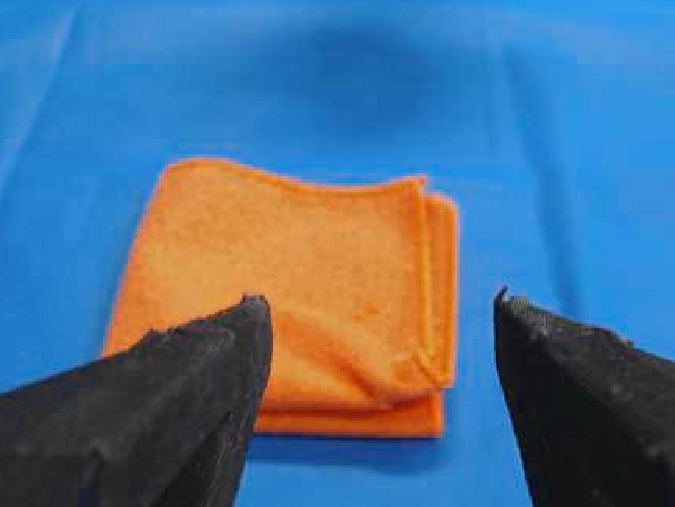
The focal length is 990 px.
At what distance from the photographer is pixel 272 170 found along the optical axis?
53.8 centimetres

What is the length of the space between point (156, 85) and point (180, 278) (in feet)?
0.626

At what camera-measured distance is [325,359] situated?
16.04 inches

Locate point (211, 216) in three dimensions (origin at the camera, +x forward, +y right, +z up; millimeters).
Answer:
(478, -60, 18)

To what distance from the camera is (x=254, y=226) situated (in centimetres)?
47.6

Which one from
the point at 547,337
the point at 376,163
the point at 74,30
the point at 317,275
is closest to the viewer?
the point at 547,337

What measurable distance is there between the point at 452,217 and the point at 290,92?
6.18 inches

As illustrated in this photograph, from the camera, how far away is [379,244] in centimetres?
46.9

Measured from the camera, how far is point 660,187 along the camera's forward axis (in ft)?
1.725

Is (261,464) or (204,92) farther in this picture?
(204,92)

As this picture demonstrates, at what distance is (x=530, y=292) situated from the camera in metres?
0.468

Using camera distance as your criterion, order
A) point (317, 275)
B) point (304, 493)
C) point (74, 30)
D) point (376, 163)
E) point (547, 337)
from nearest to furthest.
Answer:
1. point (547, 337)
2. point (304, 493)
3. point (317, 275)
4. point (376, 163)
5. point (74, 30)

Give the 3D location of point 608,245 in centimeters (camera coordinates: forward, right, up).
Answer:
(49.2, 13.5, 0.4)

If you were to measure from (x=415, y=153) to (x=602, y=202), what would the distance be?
10.4 centimetres

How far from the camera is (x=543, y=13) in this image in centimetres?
66.2

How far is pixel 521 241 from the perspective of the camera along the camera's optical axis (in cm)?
49.5

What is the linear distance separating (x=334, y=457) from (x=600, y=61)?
340 millimetres

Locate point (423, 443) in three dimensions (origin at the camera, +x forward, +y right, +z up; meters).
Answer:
(0.405, 0.035, -0.078)

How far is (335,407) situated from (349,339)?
0.032 m

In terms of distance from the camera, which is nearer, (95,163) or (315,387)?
(315,387)

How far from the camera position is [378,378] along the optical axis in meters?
0.395

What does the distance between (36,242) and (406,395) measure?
21.3cm

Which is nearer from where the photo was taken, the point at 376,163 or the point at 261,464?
the point at 261,464
